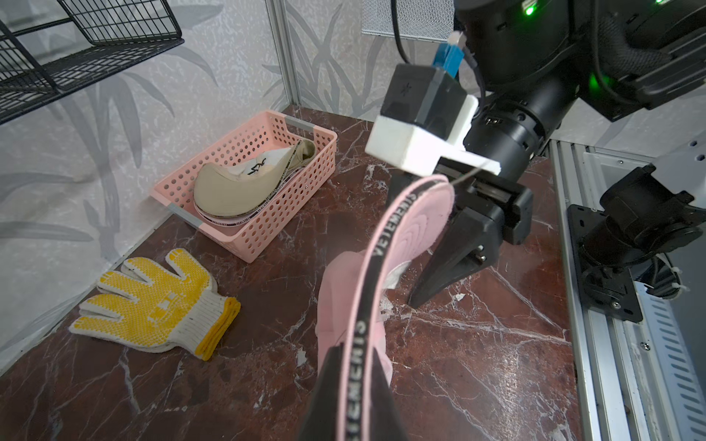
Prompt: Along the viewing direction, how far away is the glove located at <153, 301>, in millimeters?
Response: 378

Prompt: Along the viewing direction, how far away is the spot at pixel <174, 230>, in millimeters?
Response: 475

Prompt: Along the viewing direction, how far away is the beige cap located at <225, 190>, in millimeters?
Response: 410

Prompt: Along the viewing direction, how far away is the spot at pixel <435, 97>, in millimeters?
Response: 114

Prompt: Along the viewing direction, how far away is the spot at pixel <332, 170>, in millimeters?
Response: 550

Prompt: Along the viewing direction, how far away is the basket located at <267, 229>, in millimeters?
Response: 426

